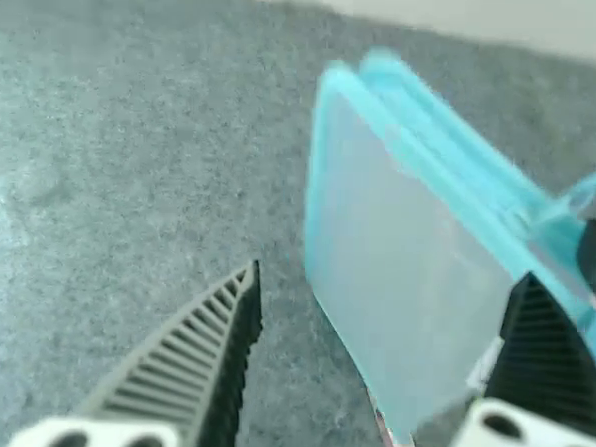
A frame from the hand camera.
How much distance separates the camera from the spot at column 516, row 338? [mm]
~96 millimetres
Taking depth into account, what's the distance between the spot at column 198, row 338 and the spot at column 314, row 107? [mm]
~355 millimetres
Depth to the spot at column 198, row 338, please. [mm]
~98 millimetres
How much distance separates the camera from the spot at column 132, row 5? [mm]
~435 millimetres
Can you tell me which is farther away, the spot at column 314, row 107 or the spot at column 125, row 149?
the spot at column 314, row 107
Estimate how far from the lens the spot at column 340, row 403 is. [mm]
~322 millimetres
